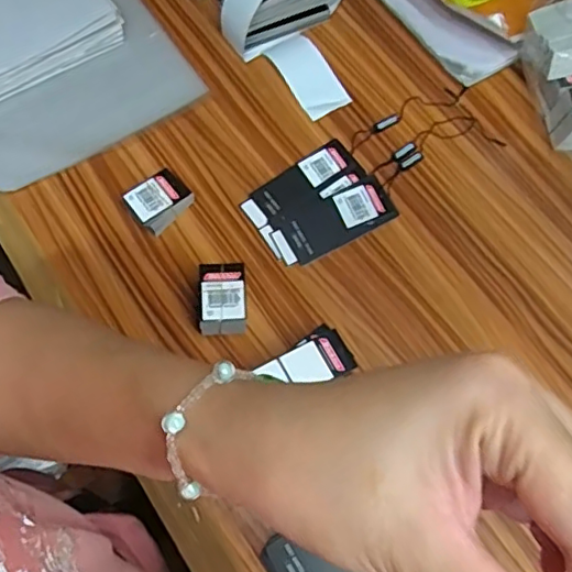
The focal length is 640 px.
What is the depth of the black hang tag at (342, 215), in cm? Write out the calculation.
Endpoints: (283, 260), (392, 203)
True size: about 11.5 cm
Size in pixels = sqrt((392 - 283)^2 + (260 - 203)^2) = 123 px
Distance = focal length * true size / size in pixels = 640 * 11.5 / 123 = 59.8 cm
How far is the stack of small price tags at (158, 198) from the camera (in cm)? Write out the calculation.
Endpoints: (136, 221), (179, 178)
True size: about 5.6 cm
Size in pixels = sqrt((179 - 136)^2 + (221 - 178)^2) = 61 px
Distance = focal length * true size / size in pixels = 640 * 5.6 / 61 = 58.8 cm
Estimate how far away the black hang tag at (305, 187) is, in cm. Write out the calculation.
Endpoints: (247, 219), (348, 152)
True size: about 11.5 cm
Size in pixels = sqrt((348 - 247)^2 + (219 - 152)^2) = 121 px
Distance = focal length * true size / size in pixels = 640 * 11.5 / 121 = 60.8 cm
